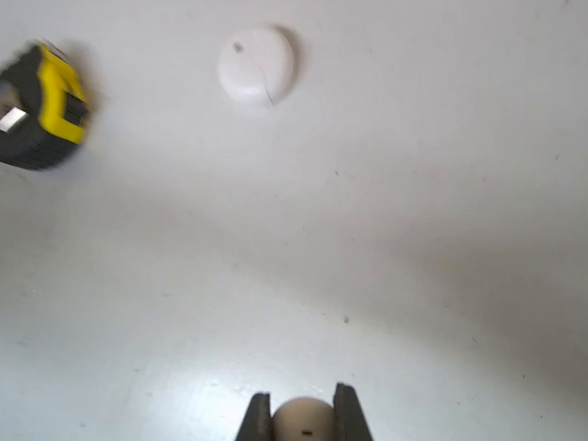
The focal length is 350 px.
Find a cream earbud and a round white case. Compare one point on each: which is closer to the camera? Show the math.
Cream earbud: at (302, 432), depth ≈ 8.3 cm
Round white case: at (255, 65), depth ≈ 21.9 cm
Comparison: 8.3 < 21.9
Closer: cream earbud
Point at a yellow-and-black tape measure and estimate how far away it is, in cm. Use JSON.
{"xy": [34, 110], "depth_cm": 23.5}
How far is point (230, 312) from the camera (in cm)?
21.7
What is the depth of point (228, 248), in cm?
22.4
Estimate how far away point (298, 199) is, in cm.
22.0
